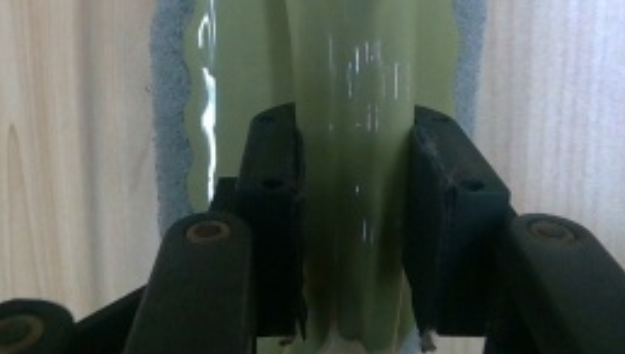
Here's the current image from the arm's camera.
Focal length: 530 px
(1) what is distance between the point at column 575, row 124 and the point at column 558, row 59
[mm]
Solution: 23 millimetres
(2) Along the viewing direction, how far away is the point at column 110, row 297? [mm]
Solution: 234 millimetres
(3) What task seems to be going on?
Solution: gripping a shiny green object
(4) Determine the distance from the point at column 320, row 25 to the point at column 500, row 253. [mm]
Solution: 47 millimetres
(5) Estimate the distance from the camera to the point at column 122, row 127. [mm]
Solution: 214 millimetres
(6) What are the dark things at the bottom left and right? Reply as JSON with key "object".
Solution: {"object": "robot gripper fingers"}
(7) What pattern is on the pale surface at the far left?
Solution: wood grain
